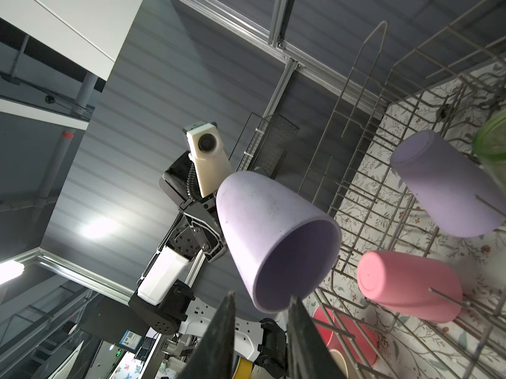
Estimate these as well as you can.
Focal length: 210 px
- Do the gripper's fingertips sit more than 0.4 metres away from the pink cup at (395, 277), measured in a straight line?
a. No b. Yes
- a
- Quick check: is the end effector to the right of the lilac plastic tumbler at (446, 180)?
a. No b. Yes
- a
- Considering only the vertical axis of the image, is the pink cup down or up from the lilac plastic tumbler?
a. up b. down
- b
